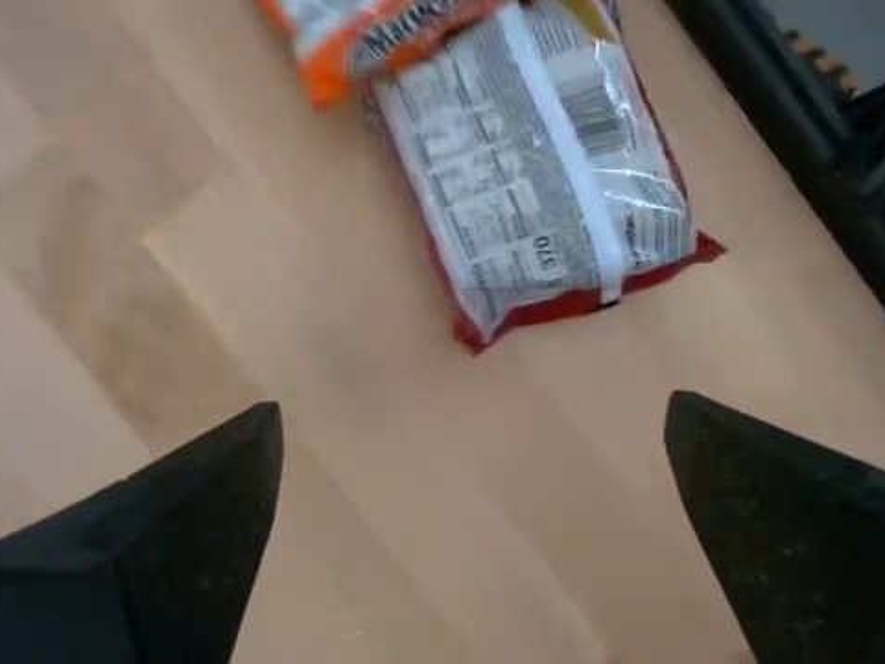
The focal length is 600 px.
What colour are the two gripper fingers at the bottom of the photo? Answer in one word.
Black
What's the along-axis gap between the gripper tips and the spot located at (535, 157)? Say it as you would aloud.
fourteen centimetres
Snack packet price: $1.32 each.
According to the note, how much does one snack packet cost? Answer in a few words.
$1.32 each
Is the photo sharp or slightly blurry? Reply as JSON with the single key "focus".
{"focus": "slightly blurry"}
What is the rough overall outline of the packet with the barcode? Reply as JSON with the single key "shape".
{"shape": "rectangular"}
